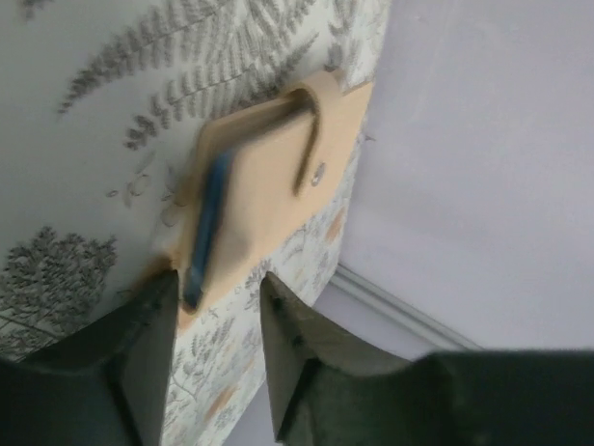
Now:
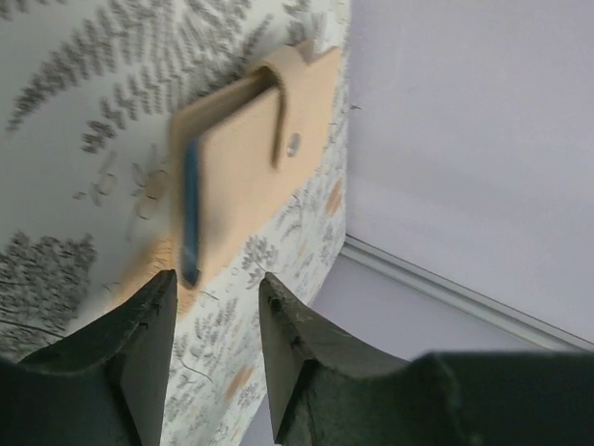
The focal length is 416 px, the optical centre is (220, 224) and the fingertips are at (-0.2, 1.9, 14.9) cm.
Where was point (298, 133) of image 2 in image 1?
[324, 162]
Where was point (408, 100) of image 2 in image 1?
[425, 137]
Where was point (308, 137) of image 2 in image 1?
[331, 167]
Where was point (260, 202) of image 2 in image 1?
[277, 226]
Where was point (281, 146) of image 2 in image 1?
[306, 172]
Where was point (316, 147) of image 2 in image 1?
[336, 178]
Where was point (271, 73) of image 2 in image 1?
[307, 97]
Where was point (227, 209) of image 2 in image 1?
[245, 228]
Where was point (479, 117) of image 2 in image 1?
[496, 160]
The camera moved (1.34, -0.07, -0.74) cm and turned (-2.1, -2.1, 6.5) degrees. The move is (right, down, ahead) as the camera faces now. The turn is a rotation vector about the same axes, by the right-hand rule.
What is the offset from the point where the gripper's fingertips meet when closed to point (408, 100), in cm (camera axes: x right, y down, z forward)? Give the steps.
In image 1: (425, 137)
Lens distortion: small
Corrected for the turn = (425, 137) rotated by (2.1, 2.1, -6.5) degrees = (434, 95)
Parallax in x = 434 - 408 = 26 px
Pixels from centre = 434 - 220 = 214 px
Depth = (focal length × move right - pixels from centre × move ahead) / parallax = (416 × 1.34 - 214 × (-0.74)) / 26 = (557.44 - (-158.36)) / 26 = 715.8 / 26 = 27.5 cm
Right of the camera = (x - centre x) × depth / focal length = (408 - 220) × 27.5 / 416 = 12.4 cm
Down from the camera = (y - centre y) × depth / focal length = (100 - 224) × 27.5 / 416 = -8.2 cm
Offset = (right, down, depth) - fingertips = (12.4, -8.2, 27.5) - (-0.2, 1.9, 14.9) = (12.6, -10.1, 12.6) cm
Between the fingers? no
